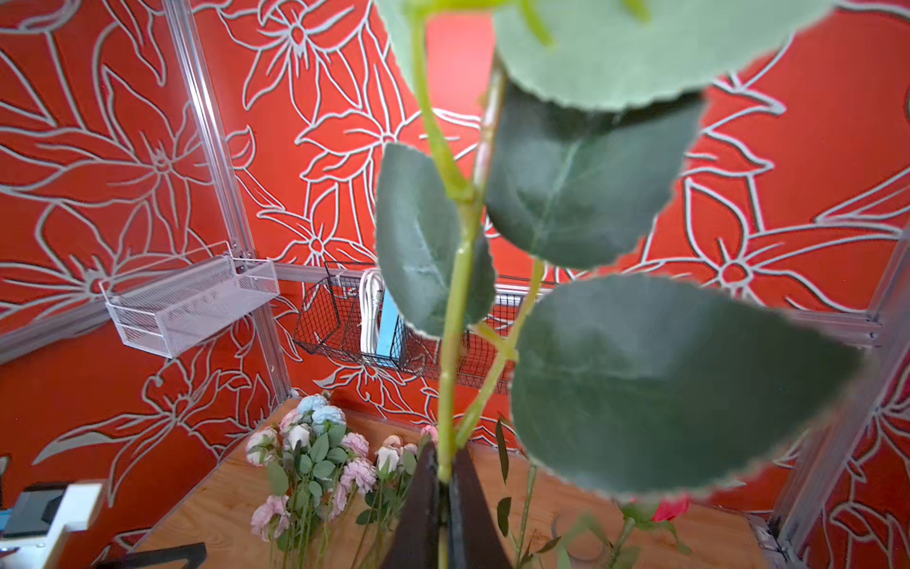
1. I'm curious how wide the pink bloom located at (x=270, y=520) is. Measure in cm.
Approximately 6.6 cm.
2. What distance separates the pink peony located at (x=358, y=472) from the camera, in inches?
Approximately 26.4 in.
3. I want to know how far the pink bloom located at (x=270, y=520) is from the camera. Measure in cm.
Approximately 60.2 cm.
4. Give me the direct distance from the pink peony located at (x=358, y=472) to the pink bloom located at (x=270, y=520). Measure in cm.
Approximately 16.9 cm.
